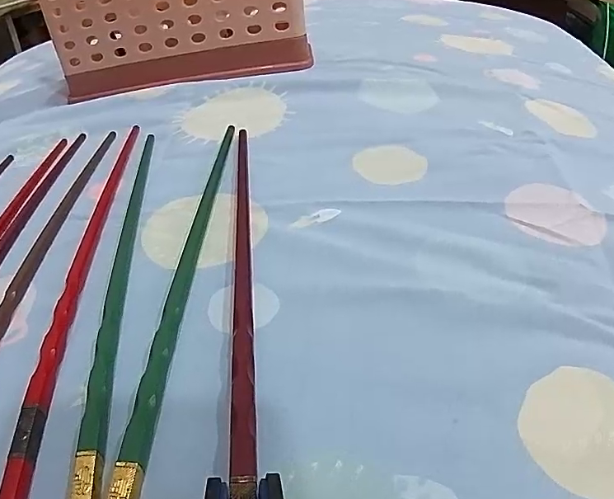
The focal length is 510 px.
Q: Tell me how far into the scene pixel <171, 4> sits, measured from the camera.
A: 31.0 cm
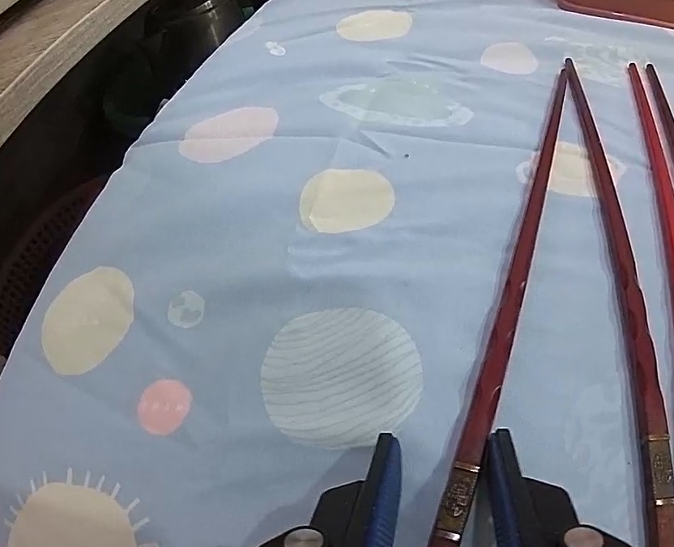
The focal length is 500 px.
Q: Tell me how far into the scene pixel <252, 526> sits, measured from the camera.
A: 11.9 cm
